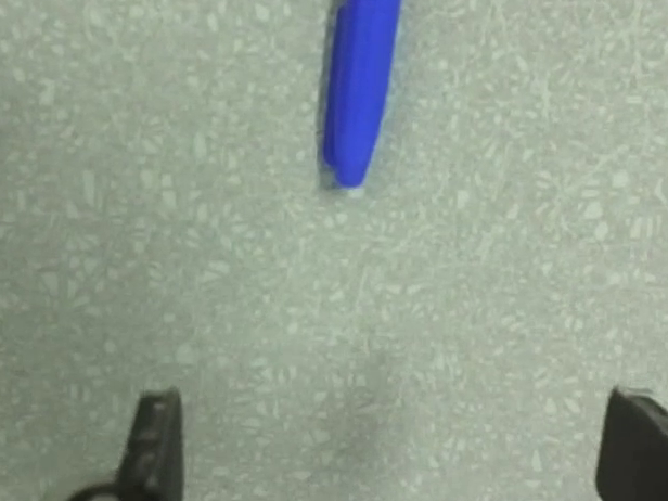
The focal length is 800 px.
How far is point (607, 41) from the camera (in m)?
0.197
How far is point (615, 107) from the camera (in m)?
0.205
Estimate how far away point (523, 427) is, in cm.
26.1
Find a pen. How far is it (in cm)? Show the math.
Location: (368, 14)
Edges: (332, 51), (390, 60)
Size in pixels = √((390 − 332)² + (60 − 51)²) = 59 px
True size ≈ 1.4 cm
Depth = focal length × true size / size in pixels = 800 × 1.4 / 59 = 19.0 cm
